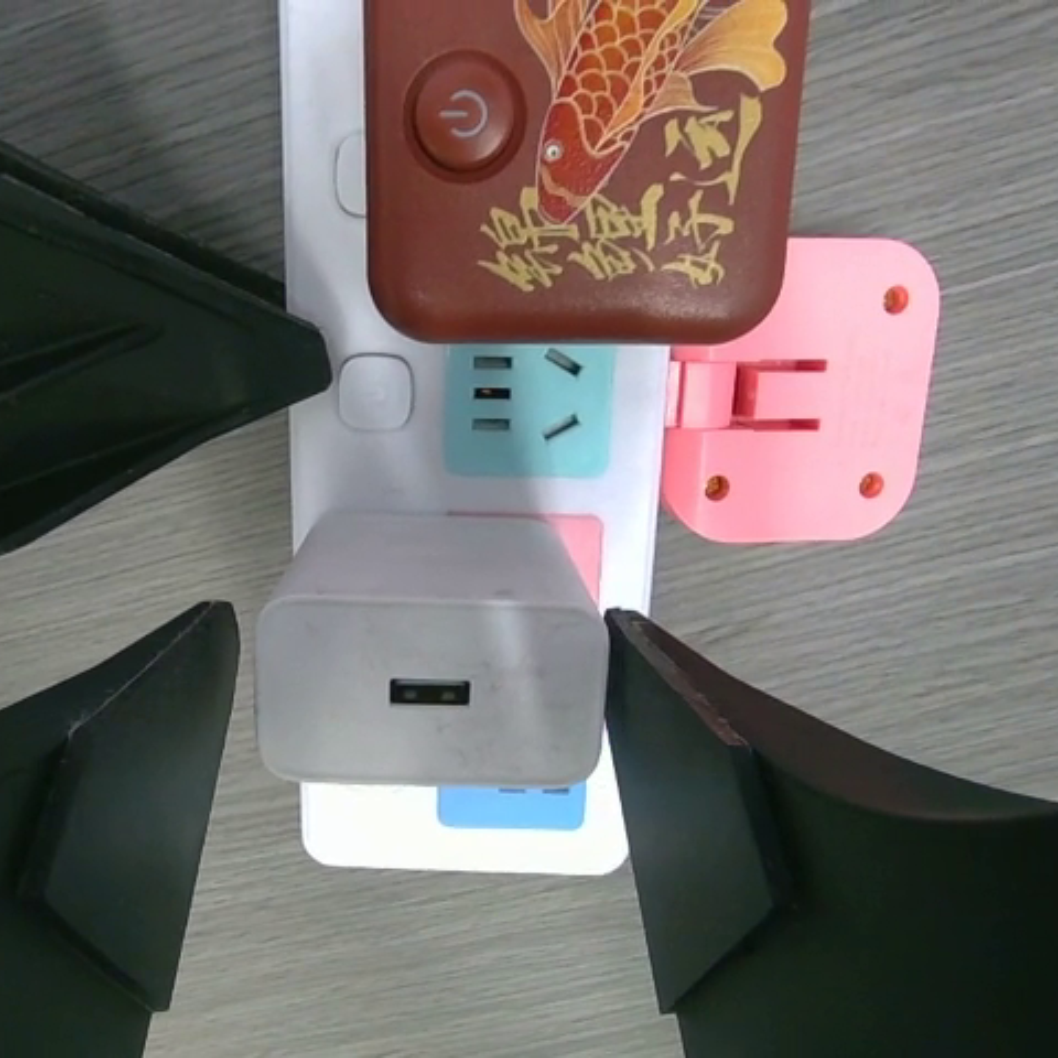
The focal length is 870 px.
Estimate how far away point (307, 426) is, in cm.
17.7
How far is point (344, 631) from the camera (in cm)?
12.9
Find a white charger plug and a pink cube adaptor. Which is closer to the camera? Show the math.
White charger plug: pixel (435, 644), depth: about 13.0 cm
Pink cube adaptor: pixel (792, 417), depth: about 18.1 cm
Depths: 13.0 < 18.1
Closer to the camera: white charger plug
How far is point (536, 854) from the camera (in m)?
0.204
